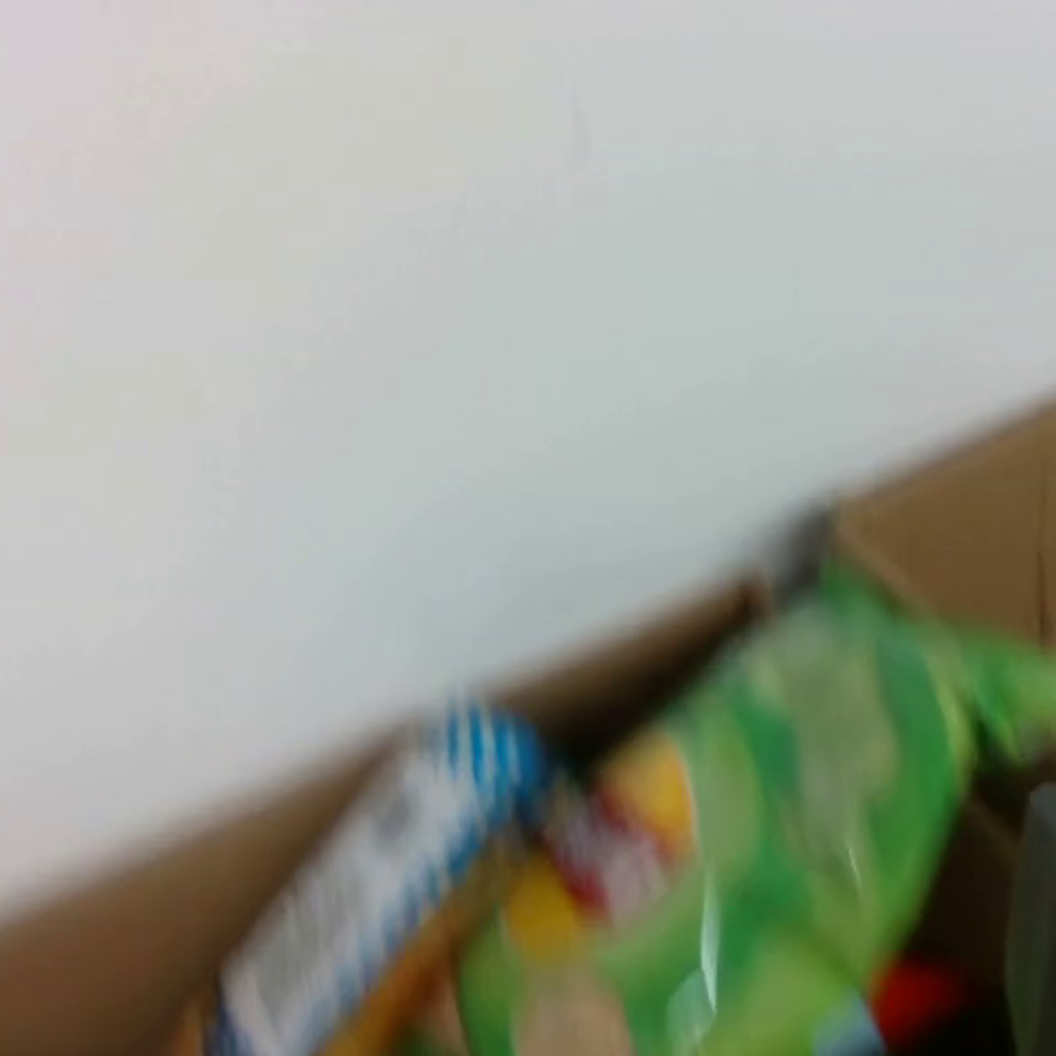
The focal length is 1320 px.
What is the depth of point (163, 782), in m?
0.43
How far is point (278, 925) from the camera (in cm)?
41.5
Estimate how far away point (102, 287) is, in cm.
33.3
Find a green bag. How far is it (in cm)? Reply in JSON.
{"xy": [711, 907], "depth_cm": 31.7}
